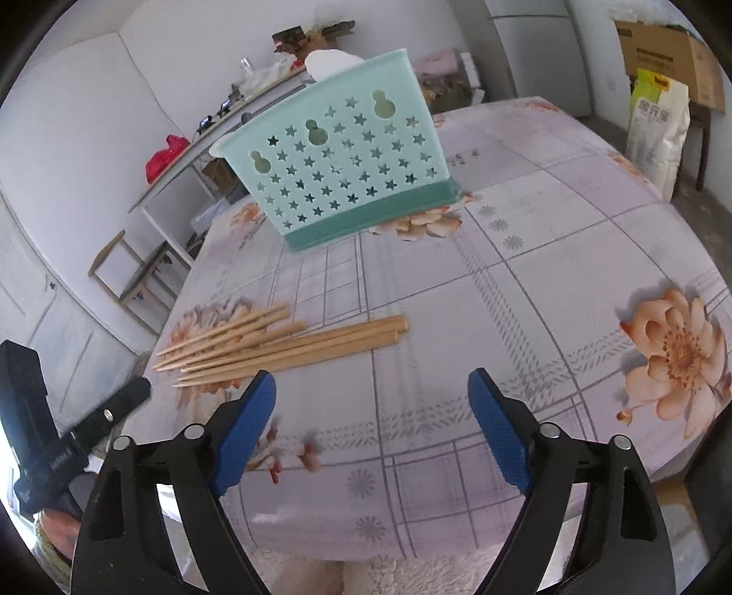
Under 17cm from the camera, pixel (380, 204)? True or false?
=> False.
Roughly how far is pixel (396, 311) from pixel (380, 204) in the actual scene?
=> 11cm.
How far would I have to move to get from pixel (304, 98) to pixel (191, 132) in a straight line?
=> 261cm.
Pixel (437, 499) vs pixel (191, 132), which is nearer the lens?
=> Pixel (437, 499).
